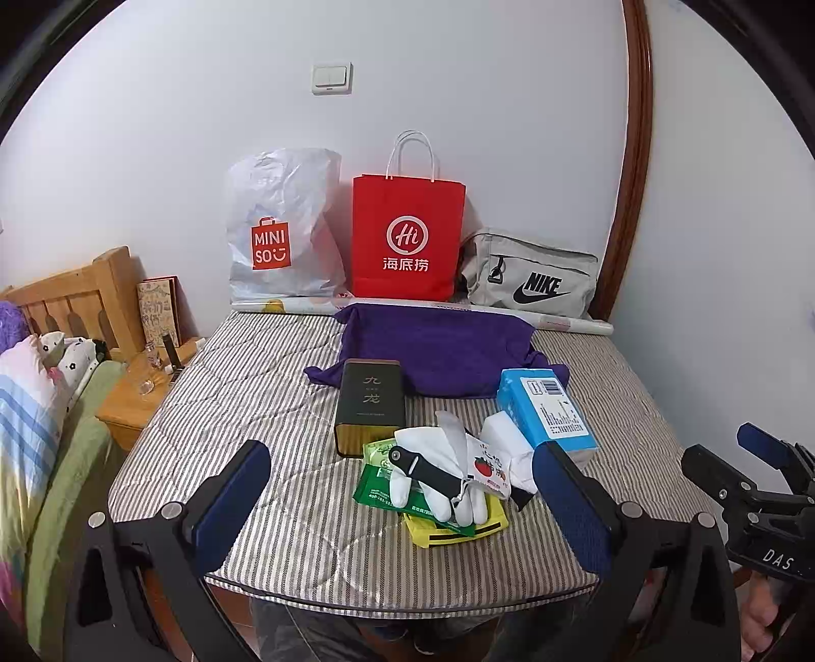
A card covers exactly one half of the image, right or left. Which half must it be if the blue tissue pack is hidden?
right
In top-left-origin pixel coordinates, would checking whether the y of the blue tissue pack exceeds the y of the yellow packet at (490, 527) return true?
no
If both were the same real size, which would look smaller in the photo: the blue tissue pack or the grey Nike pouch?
the grey Nike pouch
